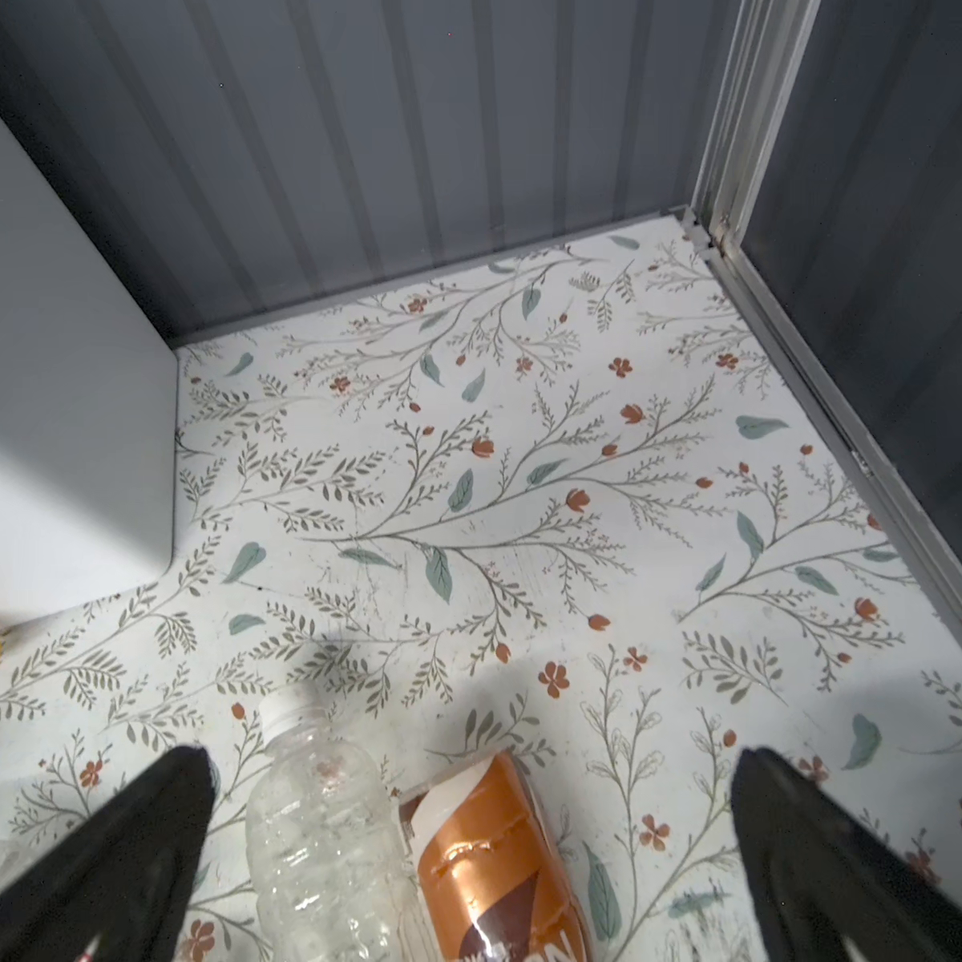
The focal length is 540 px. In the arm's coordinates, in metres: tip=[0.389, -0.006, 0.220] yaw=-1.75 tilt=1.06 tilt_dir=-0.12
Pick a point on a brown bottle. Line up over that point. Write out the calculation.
Brown bottle: at (496, 858)
Where the gripper would land: (509, 818)
Offset right in the image ≈ -0.006 m
Offset up in the image ≈ -0.013 m
Image right, in the arm's axes = (cos(yaw), sin(yaw)) = (cos(-1.75), sin(-1.75)) = (-0.178, -0.984)
Image up, in the arm's axes = (-sin(yaw), cos(yaw)) = (0.984, -0.178)
Move = offset right * image right + offset up * image up = -0.006 * (-0.178, -0.984) + (-0.013) * (0.984, -0.178) = (-0.012, 0.008) m
New position = tip + move = (0.389, -0.006) + (-0.012, 0.008) = (0.377, 0.002) m
Length of the move = sqrt((-0.012)^2 + 0.008^2) = 0.014 m
Lined up to begin with (within 0.02 m)? 0.014 < 0.02, so yes
